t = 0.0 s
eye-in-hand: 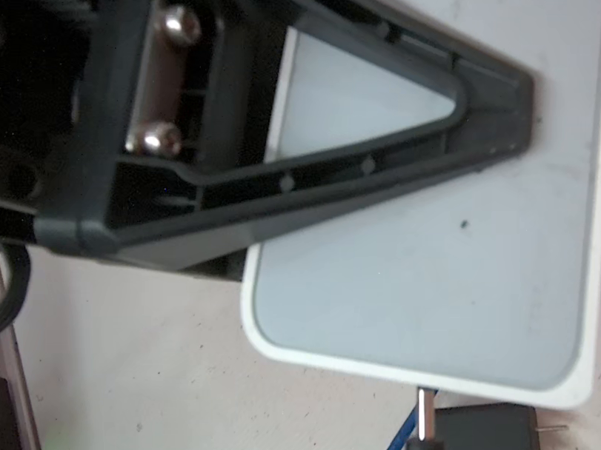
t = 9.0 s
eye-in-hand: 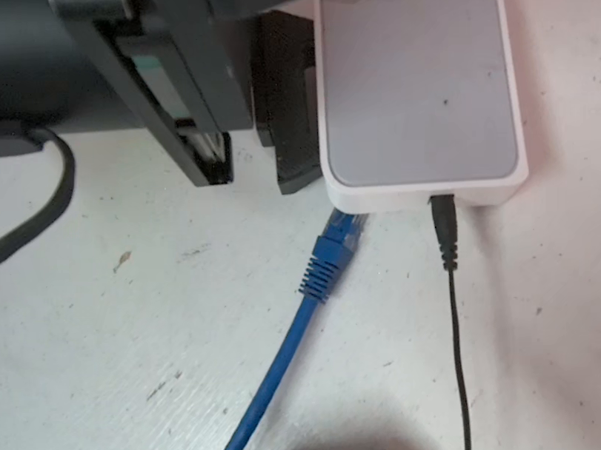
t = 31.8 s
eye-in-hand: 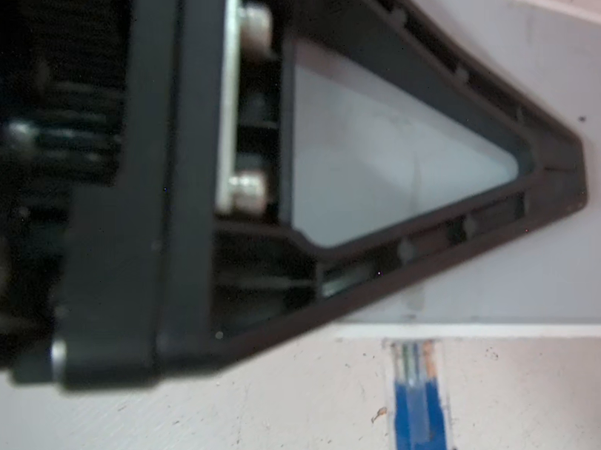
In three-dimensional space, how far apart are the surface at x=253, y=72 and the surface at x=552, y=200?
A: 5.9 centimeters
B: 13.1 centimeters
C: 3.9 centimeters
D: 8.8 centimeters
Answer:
A
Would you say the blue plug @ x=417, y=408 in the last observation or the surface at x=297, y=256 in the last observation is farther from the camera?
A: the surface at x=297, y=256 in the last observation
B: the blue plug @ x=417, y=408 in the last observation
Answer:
B
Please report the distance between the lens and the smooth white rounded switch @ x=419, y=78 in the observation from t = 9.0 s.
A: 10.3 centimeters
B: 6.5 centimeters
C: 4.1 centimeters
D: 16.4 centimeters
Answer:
D
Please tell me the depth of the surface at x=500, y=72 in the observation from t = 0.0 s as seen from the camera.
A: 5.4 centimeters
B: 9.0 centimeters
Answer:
B
